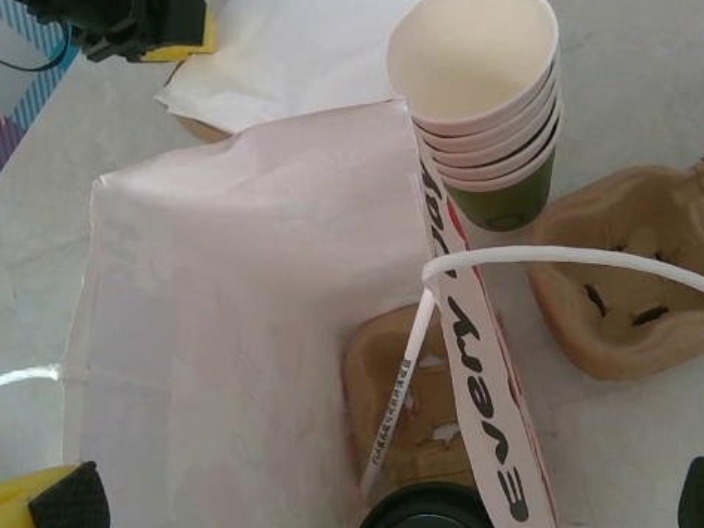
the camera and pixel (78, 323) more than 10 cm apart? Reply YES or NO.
YES
